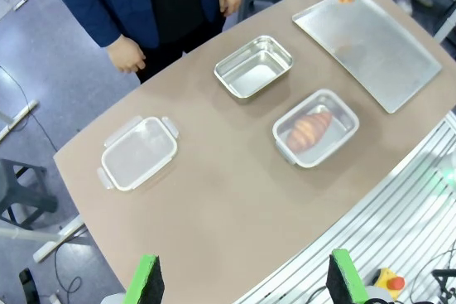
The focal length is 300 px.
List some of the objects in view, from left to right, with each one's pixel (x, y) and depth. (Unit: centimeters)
clear plastic container: [141, 147]; 72.3 cm
metal container: [262, 60]; 78.4 cm
metal container: [345, 123]; 70.6 cm
red emergency stop button: [397, 283]; 67.5 cm

